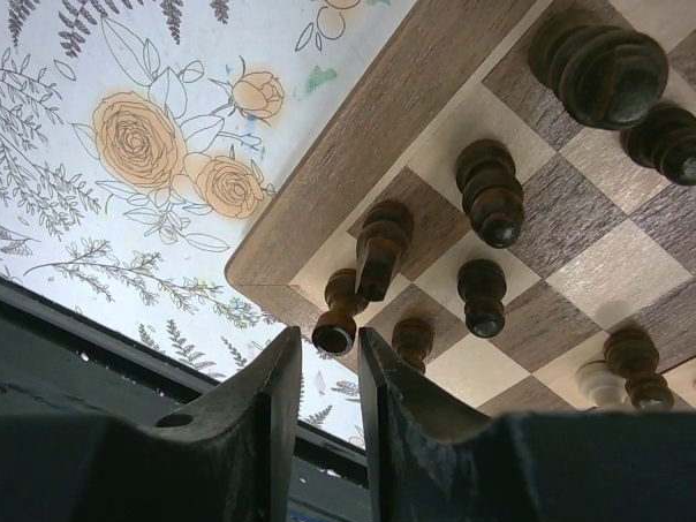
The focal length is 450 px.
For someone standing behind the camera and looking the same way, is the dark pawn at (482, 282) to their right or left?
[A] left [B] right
B

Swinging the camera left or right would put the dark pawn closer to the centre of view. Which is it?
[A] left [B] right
B

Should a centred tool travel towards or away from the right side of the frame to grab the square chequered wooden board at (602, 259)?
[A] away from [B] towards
B

